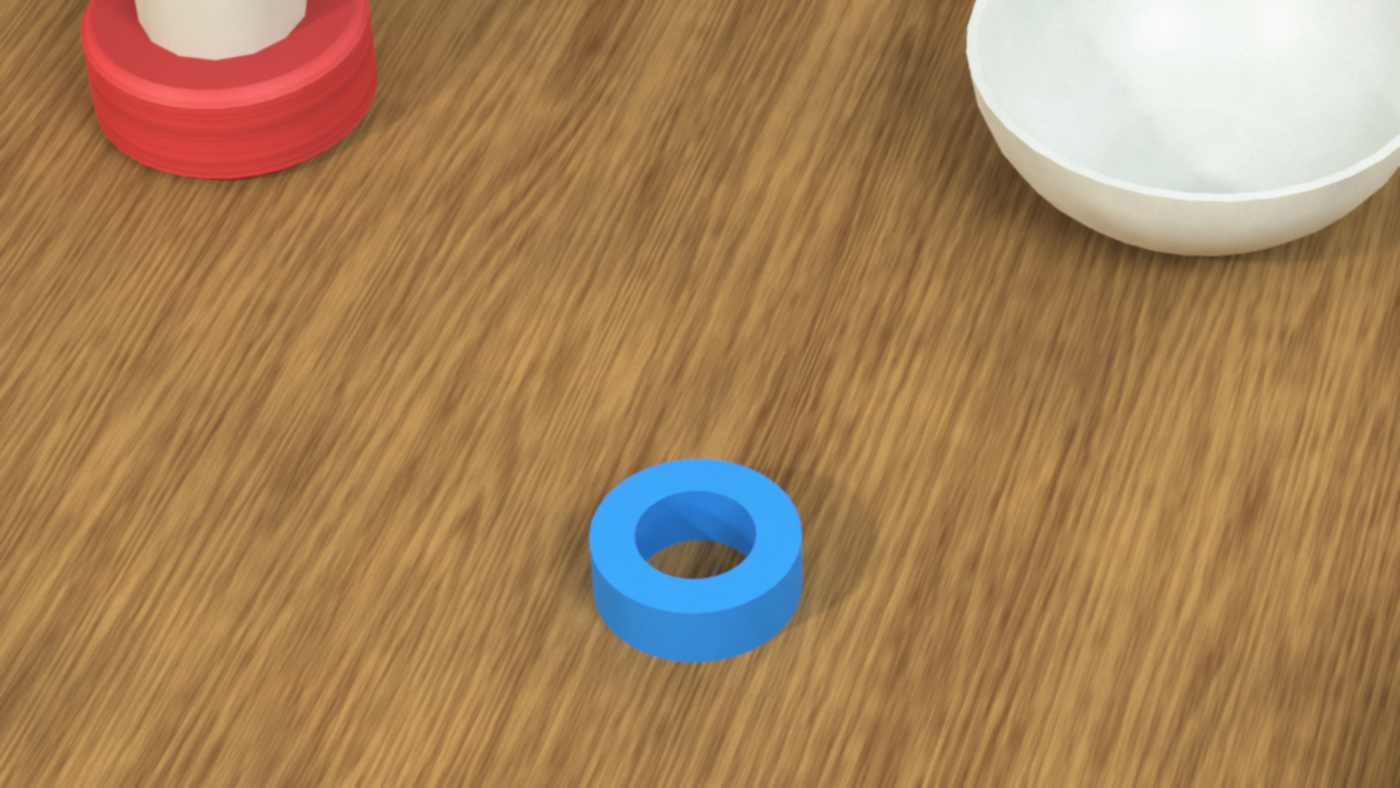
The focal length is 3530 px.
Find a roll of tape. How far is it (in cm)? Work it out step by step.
Pixel: (705, 604)
Opposite edges: (591, 562), (801, 558)
Apparent span = √((801 - 591)² + (562 - 558)²) = 210 px
Physical span ≈ 5.5 cm
Depth = focal length · physical span / apparent span = 3530 · 5.5 / 210 = 92.5 cm
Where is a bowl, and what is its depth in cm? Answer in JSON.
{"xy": [1193, 112], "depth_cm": 106.6}
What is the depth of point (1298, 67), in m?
1.065
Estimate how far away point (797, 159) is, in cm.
106.3
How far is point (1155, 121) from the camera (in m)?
1.064
